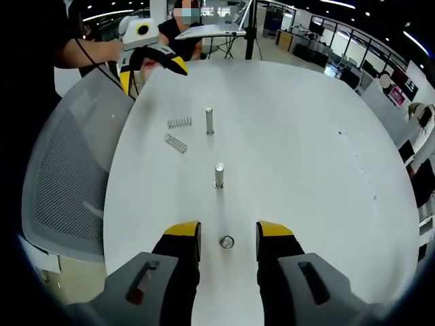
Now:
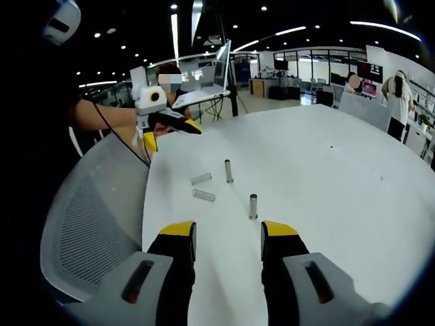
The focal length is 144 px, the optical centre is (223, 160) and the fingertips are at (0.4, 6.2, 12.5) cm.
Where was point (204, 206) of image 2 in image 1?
[174, 156]
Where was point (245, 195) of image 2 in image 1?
[220, 154]
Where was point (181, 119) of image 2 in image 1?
[170, 55]
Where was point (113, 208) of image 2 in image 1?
[92, 141]
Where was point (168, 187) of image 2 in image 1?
[147, 124]
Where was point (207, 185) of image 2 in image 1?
[184, 131]
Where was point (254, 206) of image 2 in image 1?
[221, 175]
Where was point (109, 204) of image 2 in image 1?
[89, 137]
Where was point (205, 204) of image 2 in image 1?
[175, 154]
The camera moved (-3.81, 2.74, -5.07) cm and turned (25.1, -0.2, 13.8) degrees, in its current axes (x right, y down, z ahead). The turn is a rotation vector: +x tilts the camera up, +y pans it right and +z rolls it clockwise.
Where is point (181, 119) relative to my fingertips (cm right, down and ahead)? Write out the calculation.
Same point in image 1: (170, 55)
Lens distortion: too large to triangulate
Estimated depth ≈ 31.6 cm
Right of the camera ≈ -9.6 cm
Down from the camera ≈ -9.7 cm
From the fingertips = (right, down, depth) - fingertips = (-9.6, -9.7, 31.6) - (0.4, 6.2, 12.5) = (-10.0, -15.9, 19.1) cm
Would the fingertips close on that exact spot? no
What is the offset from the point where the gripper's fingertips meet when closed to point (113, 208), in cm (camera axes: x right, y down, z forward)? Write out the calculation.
Same point in image 1: (92, 141)
Lens distortion: too large to triangulate
Estimated depth ≈ 22.8 cm
Right of the camera ≈ -23.5 cm
Down from the camera ≈ 10.3 cm
From the fingertips = (right, down, depth) - fingertips = (-23.5, 10.3, 22.8) - (0.4, 6.2, 12.5) = (-23.9, 4.1, 10.3) cm
Would the fingertips close on that exact spot? no
